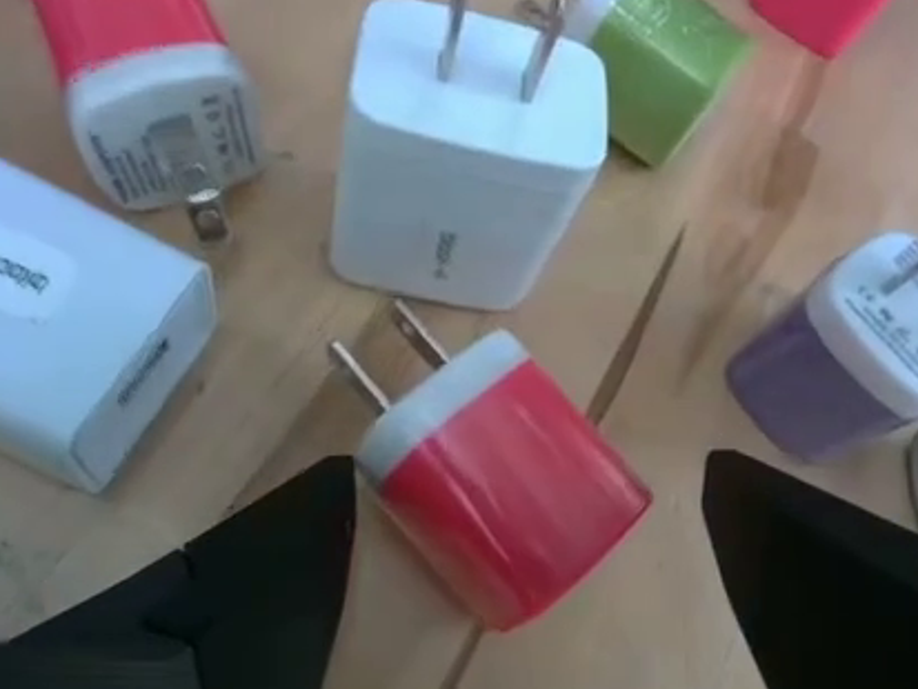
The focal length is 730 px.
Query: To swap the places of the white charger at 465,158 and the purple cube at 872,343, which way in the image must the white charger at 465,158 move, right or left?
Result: Right.
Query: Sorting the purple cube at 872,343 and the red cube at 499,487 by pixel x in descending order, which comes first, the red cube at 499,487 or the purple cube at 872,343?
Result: The purple cube.
